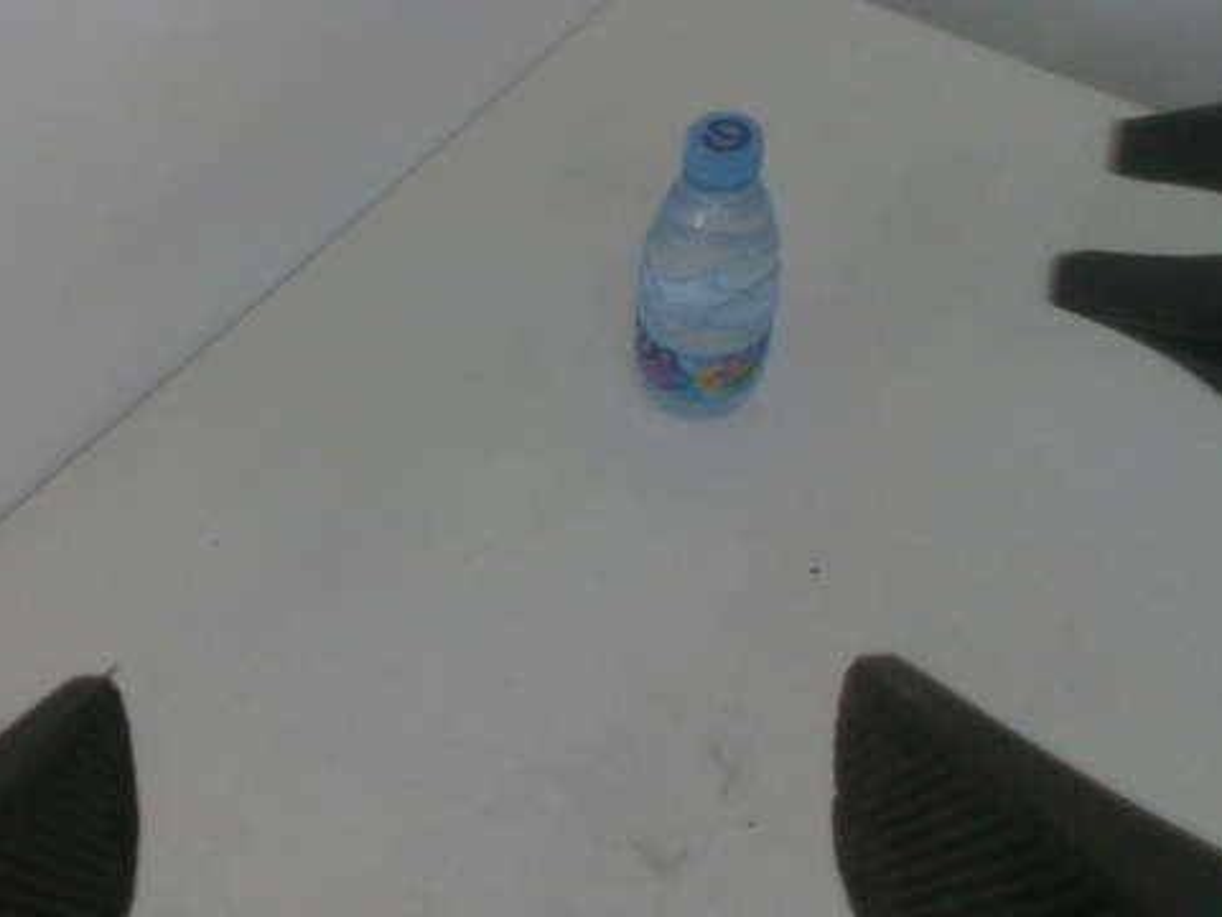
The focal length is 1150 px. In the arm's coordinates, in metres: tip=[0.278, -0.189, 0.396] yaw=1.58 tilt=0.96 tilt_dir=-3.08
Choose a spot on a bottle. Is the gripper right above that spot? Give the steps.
Bottle: pixel (711, 263)
Where the gripper would land: below the picture
Error right in the picture ≈ 0.091 m
Error up in the picture ≈ 0.296 m
Picture right, in the arm's axes = (cos(yaw), sin(yaw)) = (cos(1.58), sin(1.58)) = (-0.009, 1.000)
Picture up, in the arm's axes = (-sin(yaw), cos(yaw)) = (-1.000, -0.009)
Move = error right × picture right + error up × picture up = 0.091 × (-0.009, 1.000) + 0.296 × (-1.000, -0.009) = (-0.297, 0.088) m
Target = tip + move = (0.278, -0.189) + (-0.297, 0.088) = (-0.019, -0.101) m
Distance to move = √((-0.297)² + 0.088²) = 0.310 m
Lined up (within 0.02 m)? 0.310 ≥ 0.02, so no
